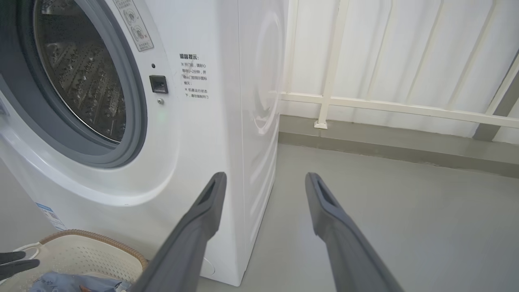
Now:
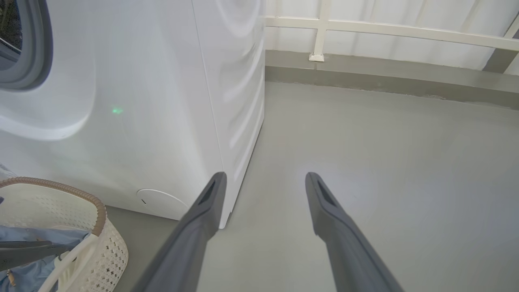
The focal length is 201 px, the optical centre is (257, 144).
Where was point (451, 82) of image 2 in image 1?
[443, 151]
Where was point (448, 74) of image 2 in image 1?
[440, 143]
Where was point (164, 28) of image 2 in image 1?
[229, 156]
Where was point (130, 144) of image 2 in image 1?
[181, 214]
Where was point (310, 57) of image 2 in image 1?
[315, 125]
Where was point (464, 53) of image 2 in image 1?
[453, 124]
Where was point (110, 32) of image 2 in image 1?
[194, 153]
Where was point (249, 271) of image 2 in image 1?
out of view
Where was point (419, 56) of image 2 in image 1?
[413, 126]
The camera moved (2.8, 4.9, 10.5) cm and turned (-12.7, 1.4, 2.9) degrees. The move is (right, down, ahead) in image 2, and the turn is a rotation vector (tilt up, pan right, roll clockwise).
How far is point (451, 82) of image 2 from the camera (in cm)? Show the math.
Same point in image 1: (443, 151)
Lens distortion: too large to triangulate
Depth ≈ 80.1 cm
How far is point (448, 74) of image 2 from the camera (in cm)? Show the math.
Same point in image 1: (440, 143)
Lens distortion: too large to triangulate
Depth ≈ 87.4 cm
